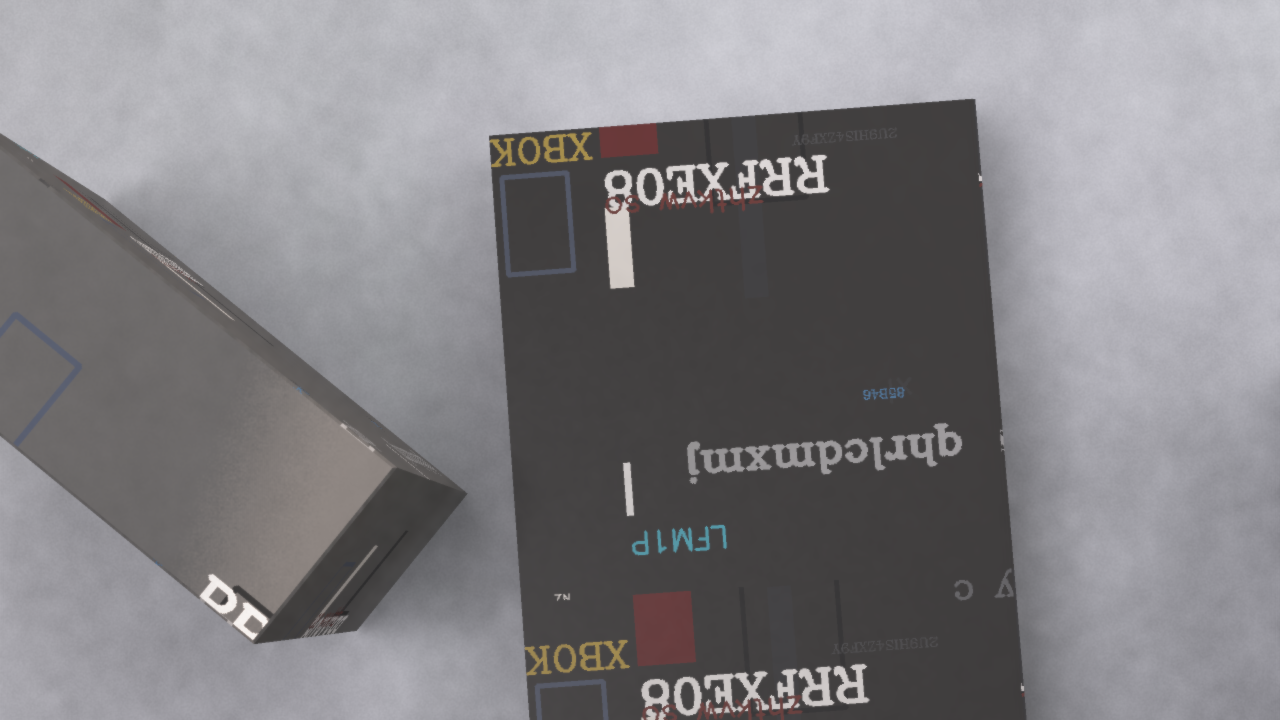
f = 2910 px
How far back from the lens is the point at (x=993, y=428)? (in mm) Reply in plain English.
The camera is separated from the point at (x=993, y=428) by 924 mm.

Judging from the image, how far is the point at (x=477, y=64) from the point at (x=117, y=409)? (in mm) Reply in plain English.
The 3D distance between the point at (x=477, y=64) and the point at (x=117, y=409) comes to 262 mm.

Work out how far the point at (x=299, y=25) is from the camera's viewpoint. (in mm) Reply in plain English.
The point at (x=299, y=25) lies at roughly 973 mm from the camera.

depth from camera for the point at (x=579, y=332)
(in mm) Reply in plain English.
The distance from the camera to the point at (x=579, y=332) is 930 mm.

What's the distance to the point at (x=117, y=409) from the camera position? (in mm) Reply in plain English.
The distance between the lens and the point at (x=117, y=409) is 748 mm.

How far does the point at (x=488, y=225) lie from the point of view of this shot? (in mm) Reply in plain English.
The estimated depth of the point at (x=488, y=225) from the camera is 967 mm.

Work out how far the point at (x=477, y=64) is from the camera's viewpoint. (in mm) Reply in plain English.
Along the camera's viewing axis, the point at (x=477, y=64) is 971 mm out.

